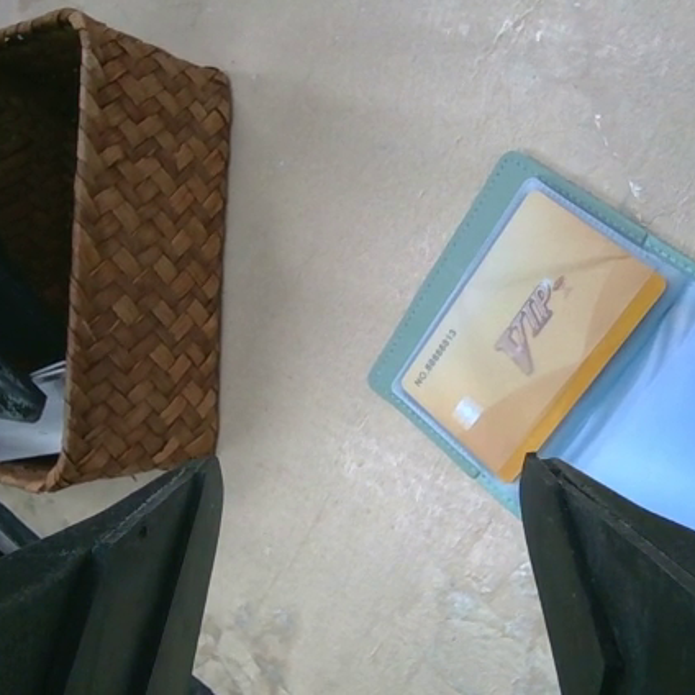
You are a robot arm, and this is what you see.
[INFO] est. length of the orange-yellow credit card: 3.4 inches.
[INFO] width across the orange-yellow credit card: 2.2 inches.
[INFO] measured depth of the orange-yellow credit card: 9.2 inches.
